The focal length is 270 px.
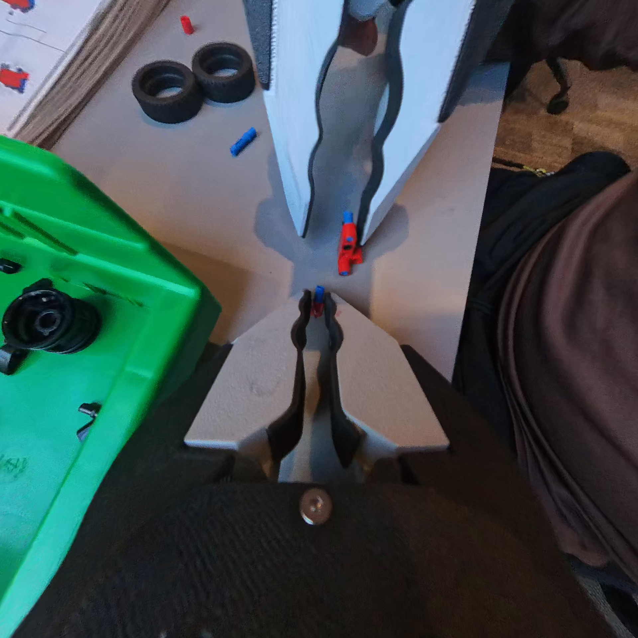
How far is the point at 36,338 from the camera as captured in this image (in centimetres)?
13.4

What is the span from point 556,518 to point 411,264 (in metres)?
0.262

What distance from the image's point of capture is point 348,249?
0.489ft

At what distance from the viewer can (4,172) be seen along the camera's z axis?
6.5 cm

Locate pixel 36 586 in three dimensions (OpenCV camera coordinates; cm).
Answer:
(-8.4, 7.9, 7.9)

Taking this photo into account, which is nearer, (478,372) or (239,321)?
(239,321)

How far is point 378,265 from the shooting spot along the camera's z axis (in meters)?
0.169

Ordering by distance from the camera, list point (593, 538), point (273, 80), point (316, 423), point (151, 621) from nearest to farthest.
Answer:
point (151, 621) → point (273, 80) → point (316, 423) → point (593, 538)

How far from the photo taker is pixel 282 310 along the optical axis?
11.4 centimetres

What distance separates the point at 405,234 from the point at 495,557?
164mm

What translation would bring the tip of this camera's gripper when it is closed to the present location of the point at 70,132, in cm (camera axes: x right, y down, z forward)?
(-17.3, -11.5, 3.5)

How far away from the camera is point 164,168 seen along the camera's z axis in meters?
0.182

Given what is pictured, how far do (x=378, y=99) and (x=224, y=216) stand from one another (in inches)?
5.96

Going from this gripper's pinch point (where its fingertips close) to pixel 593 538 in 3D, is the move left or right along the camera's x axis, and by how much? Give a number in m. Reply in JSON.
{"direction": "right", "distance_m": 0.230}

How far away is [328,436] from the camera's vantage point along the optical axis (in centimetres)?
14.1

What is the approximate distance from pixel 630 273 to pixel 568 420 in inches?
4.31

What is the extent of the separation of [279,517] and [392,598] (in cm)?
2.1

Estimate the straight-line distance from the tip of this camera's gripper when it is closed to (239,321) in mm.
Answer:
49

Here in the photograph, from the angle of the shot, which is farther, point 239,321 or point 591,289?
point 591,289

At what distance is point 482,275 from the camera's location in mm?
289

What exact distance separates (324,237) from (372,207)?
44 mm

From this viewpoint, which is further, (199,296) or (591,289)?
(591,289)

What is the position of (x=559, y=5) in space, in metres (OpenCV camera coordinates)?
(0.159, -0.207, 0.177)

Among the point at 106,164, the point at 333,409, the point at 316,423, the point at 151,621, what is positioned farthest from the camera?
the point at 106,164

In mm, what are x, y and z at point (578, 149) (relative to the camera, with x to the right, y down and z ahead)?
(1044, -682, 1077)

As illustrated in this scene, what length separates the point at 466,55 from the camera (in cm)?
10.2

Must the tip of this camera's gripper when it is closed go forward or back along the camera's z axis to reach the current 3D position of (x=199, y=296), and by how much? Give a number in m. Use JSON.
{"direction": "back", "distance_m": 0.046}
